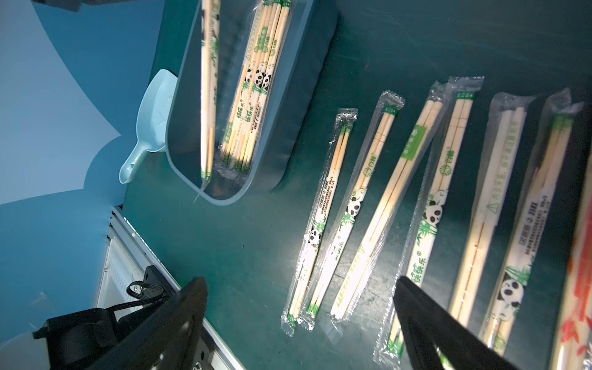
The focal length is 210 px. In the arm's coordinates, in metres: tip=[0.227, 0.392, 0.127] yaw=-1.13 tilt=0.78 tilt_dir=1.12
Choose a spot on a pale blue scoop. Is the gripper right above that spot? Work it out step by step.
Pale blue scoop: pixel (150, 122)
Where the gripper would land: (361, 251)
Offset right in the image ~ -0.389 m
Offset up in the image ~ 0.181 m
Image right, in the arm's axes = (cos(yaw), sin(yaw)) = (cos(-1.13), sin(-1.13)) = (0.427, -0.904)
Image up, in the arm's axes = (-sin(yaw), cos(yaw)) = (0.904, 0.427)
Move = offset right * image right + offset up * image up = -0.389 * (0.427, -0.904) + 0.181 * (0.904, 0.427) = (-0.002, 0.429) m
Target = tip + move = (0.227, 0.392) + (-0.002, 0.429) = (0.225, 0.821) m
Length of the move = sqrt((-0.002)**2 + 0.429**2) = 0.429 m
Lined up (within 0.02 m)? 0.429 >= 0.02, so no
